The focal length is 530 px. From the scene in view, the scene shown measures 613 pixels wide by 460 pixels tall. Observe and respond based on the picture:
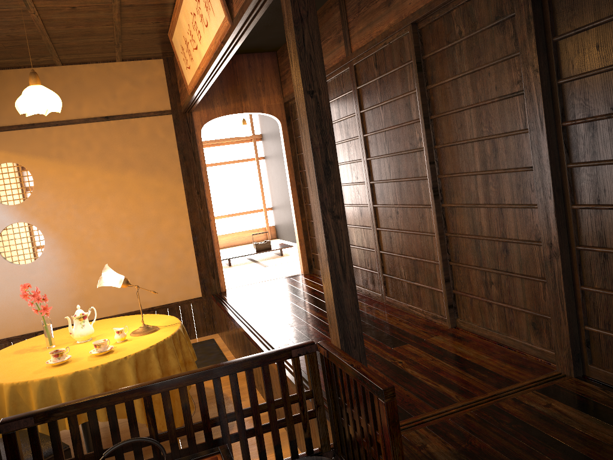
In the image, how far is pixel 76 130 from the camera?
5391 mm

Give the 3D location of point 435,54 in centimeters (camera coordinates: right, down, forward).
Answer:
(80, -99, 330)

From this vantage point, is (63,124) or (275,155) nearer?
(63,124)

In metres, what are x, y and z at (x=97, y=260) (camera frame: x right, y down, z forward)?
(-2.16, 0.47, 5.48)

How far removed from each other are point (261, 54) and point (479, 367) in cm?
435

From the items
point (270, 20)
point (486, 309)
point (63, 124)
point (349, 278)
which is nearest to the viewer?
point (349, 278)

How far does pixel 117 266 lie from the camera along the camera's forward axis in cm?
554

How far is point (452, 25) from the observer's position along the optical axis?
10.2 feet

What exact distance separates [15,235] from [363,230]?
583 centimetres

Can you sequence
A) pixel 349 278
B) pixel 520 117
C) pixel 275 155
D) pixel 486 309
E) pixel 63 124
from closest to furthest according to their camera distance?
pixel 349 278 → pixel 520 117 → pixel 486 309 → pixel 63 124 → pixel 275 155

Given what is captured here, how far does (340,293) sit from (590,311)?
1244 mm

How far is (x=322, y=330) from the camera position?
391 centimetres

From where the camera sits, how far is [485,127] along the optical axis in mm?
2969

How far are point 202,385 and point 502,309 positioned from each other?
191 cm

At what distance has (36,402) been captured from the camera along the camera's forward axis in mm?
2899

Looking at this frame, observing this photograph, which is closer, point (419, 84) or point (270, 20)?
point (419, 84)

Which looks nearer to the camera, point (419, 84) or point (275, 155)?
point (419, 84)

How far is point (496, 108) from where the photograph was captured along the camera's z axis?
2.86 meters

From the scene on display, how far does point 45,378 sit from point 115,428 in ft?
4.41

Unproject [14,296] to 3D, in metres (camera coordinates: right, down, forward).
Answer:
(-2.88, 0.80, 5.24)

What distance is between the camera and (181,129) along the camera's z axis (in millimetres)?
5716

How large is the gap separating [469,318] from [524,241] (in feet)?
2.69

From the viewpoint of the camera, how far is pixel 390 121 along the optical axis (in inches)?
153
